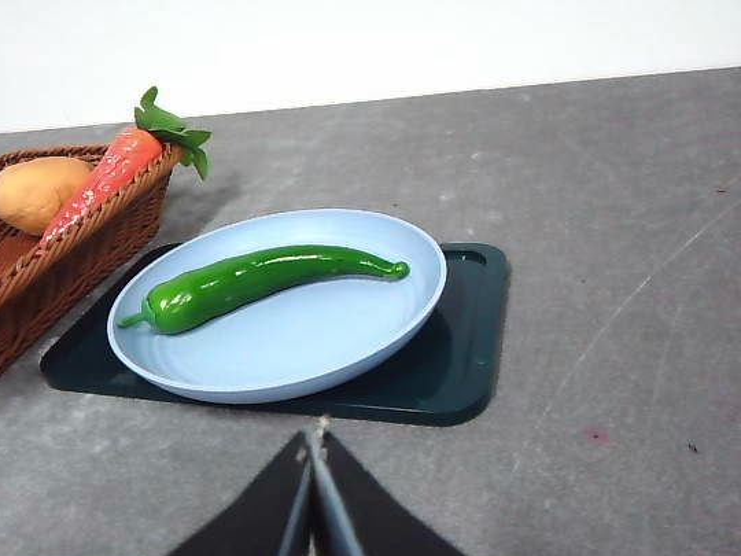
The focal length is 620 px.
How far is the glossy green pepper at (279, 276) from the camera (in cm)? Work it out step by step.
Actual span ≈ 14.5 cm
Edge pixels: (138, 311), (371, 254)
Span in pixels = sqrt((371 - 138)^2 + (311 - 254)^2) = 240 px
Distance = focal length * actual span / span in pixels = 620 * 14.5 / 240 = 37.5 cm
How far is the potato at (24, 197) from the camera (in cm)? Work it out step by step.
Actual span ≈ 6.8 cm
Edge pixels: (4, 222), (59, 157)
Span in pixels = sqrt((59 - 4)^2 + (222 - 157)^2) = 85 px
Distance = focal length * actual span / span in pixels = 620 * 6.8 / 85 = 49.6 cm
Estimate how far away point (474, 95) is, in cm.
66.1
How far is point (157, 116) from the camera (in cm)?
49.6
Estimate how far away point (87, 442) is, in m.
0.321
